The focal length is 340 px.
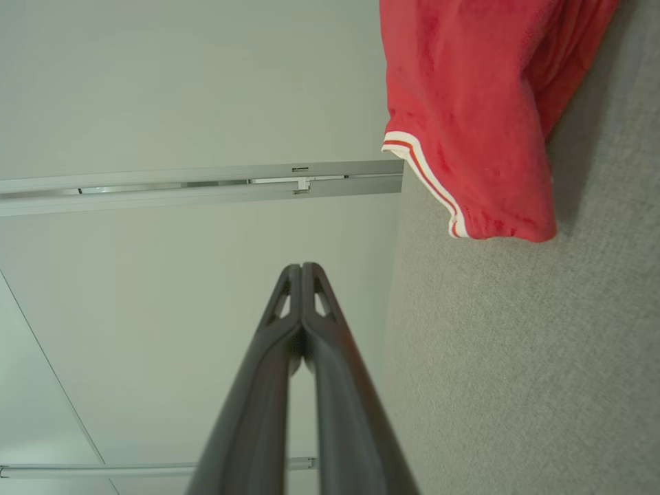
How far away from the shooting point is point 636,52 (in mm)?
116

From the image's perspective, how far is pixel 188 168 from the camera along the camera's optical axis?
54.1 cm

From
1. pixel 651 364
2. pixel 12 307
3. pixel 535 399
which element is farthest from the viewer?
pixel 12 307

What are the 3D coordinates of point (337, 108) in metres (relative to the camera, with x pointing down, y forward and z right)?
(-0.225, 0.551, 0.013)

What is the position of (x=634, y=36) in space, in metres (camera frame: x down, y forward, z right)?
(-0.070, 0.116, 0.101)

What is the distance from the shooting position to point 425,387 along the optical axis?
293 mm

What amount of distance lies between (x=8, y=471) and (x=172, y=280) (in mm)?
812

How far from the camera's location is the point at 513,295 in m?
0.18

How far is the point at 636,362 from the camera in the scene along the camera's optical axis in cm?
12.4

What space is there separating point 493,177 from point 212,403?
0.83 metres

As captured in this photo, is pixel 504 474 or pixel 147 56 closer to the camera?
pixel 504 474

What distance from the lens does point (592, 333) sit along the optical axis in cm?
13.9

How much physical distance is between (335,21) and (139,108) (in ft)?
1.07

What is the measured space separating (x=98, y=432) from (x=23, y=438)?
0.678ft

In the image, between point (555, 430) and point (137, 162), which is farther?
point (137, 162)

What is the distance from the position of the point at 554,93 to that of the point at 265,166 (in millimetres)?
468

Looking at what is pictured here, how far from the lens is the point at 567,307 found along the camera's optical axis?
15.0 cm

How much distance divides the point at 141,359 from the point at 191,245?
30.9 centimetres

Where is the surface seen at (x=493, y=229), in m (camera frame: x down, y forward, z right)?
(-0.008, 0.168, 0.077)

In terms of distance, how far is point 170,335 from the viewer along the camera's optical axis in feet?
2.22

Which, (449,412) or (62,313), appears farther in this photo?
(62,313)

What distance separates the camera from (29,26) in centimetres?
42.0

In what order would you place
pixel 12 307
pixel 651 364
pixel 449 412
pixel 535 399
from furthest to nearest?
pixel 12 307 > pixel 449 412 > pixel 535 399 > pixel 651 364
